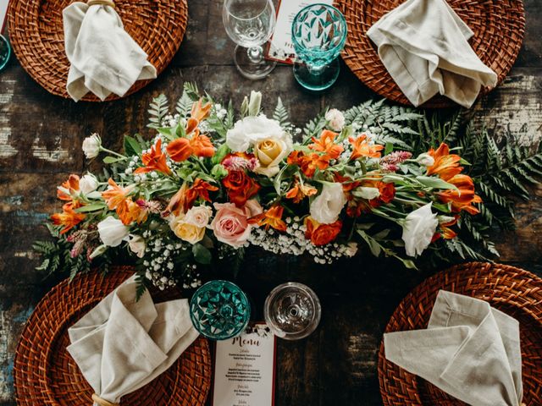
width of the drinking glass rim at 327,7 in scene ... 0.089 meters
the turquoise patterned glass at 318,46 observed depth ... 1.028 meters
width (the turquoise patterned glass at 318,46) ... 0.083 meters
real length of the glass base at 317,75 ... 0.076 meters
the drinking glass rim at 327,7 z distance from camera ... 1.018 meters
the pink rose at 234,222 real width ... 0.067 meters
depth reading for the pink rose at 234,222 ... 0.760 meters
